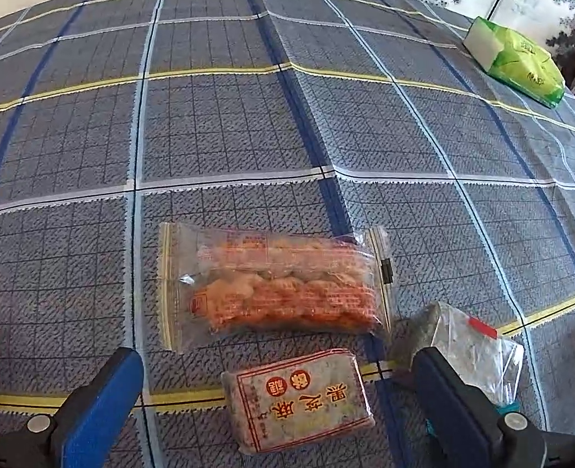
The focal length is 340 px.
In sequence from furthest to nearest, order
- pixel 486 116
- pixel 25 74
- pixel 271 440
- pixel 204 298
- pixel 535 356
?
1. pixel 486 116
2. pixel 25 74
3. pixel 535 356
4. pixel 204 298
5. pixel 271 440

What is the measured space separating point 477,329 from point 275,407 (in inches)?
3.70

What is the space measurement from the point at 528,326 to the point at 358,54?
0.873ft

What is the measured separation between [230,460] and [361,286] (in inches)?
3.58

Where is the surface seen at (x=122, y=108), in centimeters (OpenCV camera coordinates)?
(-11.0, -8.6, 19.9)

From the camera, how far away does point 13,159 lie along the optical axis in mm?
165

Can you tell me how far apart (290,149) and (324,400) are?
142 mm

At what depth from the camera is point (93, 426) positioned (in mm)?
65

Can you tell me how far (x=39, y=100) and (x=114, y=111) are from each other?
7.9 centimetres

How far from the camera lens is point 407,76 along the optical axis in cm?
28.0

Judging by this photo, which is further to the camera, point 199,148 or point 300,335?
point 199,148

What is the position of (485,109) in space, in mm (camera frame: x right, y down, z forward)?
(198, -127, 283)

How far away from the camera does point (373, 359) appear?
0.143m

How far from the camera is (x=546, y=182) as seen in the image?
0.246 metres

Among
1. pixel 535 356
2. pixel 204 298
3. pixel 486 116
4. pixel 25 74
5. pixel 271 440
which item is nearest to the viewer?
pixel 271 440

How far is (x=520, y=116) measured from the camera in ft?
0.980

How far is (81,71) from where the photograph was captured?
21.8cm

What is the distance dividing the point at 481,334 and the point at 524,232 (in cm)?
12.3

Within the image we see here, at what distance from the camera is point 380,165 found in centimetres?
20.7

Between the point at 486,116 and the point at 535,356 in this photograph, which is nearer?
the point at 535,356

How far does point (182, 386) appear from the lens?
124 mm

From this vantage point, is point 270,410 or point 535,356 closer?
point 270,410

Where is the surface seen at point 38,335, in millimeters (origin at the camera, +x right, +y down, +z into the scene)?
(-114, 45, 120)
